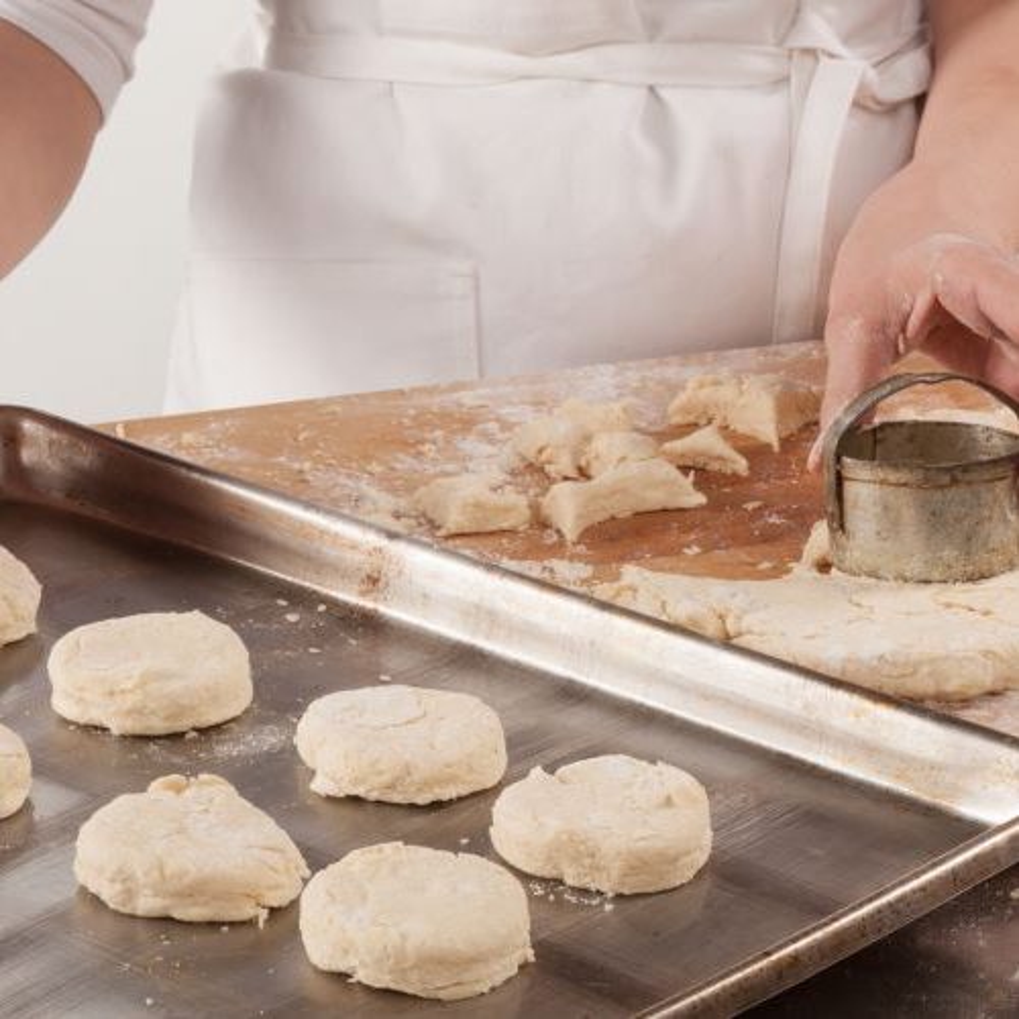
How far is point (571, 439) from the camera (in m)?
1.661
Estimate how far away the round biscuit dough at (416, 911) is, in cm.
123.7
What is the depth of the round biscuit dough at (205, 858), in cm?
127.3
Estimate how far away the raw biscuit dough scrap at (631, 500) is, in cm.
159.1
